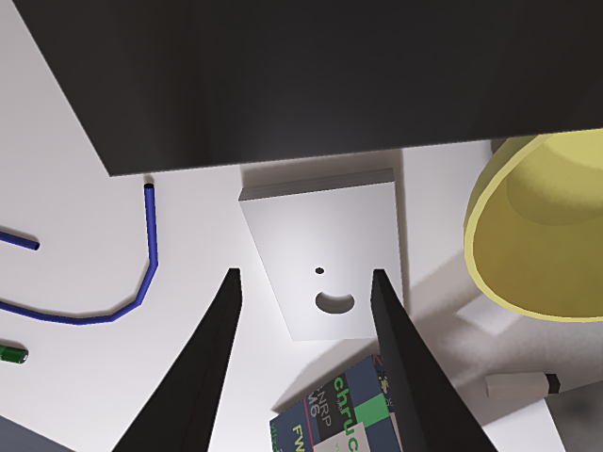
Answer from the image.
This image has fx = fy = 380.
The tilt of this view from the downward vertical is 40°.
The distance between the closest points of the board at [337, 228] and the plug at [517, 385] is 3.1 inches.
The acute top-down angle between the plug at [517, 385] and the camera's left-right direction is 16°.
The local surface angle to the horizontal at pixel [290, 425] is 71°.
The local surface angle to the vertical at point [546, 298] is 17°.
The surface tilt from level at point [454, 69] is 0°.
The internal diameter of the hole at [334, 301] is 0.8 inches.
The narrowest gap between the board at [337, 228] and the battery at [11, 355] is 8.4 inches.
